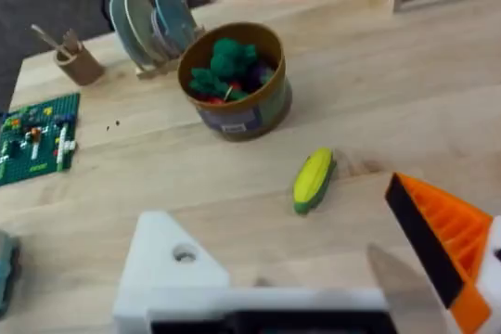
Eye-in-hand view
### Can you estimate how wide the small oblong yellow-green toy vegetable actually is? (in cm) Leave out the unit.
3.6

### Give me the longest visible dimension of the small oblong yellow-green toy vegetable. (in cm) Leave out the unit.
9.0

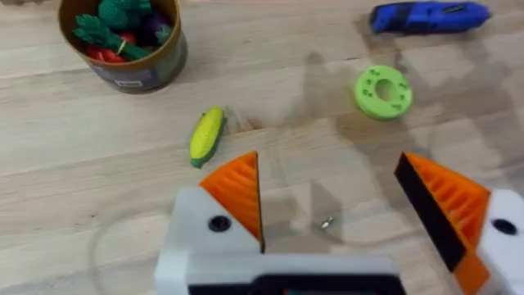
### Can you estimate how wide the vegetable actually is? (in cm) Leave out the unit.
3.6

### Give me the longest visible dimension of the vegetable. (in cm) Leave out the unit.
9.3

